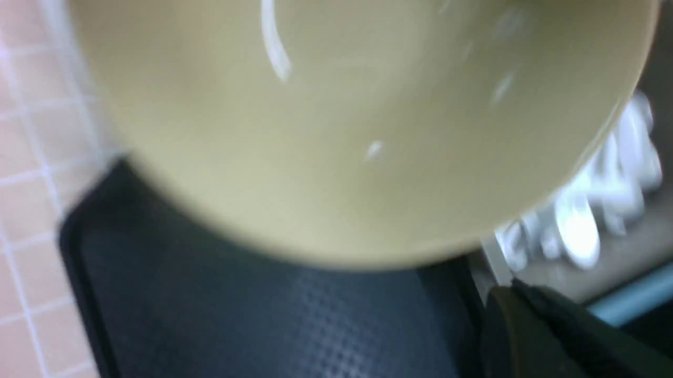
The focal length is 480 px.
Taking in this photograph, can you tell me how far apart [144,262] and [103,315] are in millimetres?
46

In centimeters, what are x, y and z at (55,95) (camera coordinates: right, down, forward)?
(-22.5, -7.9, 37.0)

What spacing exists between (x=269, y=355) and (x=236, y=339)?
2.9 cm

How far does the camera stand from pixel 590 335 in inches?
3.42

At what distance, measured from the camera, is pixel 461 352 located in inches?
16.73

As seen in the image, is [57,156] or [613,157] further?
[613,157]

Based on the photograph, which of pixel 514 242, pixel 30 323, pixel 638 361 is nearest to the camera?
pixel 638 361

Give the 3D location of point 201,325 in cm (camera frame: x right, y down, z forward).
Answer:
(-11.1, 9.8, 36.6)

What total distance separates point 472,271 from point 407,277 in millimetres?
59

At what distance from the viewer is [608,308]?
0.38 metres

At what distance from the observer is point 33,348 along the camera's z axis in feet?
1.10

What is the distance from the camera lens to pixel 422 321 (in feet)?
1.37

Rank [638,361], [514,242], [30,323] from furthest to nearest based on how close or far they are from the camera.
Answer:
1. [514,242]
2. [30,323]
3. [638,361]

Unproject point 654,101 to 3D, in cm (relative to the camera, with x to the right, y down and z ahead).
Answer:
(31.6, -9.9, 49.1)

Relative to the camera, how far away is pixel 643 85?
19.54 inches

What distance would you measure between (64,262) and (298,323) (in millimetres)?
178

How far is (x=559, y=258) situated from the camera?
41.2 centimetres

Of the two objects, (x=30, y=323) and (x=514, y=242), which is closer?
(x=30, y=323)

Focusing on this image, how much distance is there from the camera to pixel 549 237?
0.42m

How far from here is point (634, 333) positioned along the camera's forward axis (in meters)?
0.47

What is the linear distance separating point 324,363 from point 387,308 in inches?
2.75

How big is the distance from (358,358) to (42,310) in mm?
238

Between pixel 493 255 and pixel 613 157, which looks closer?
pixel 493 255
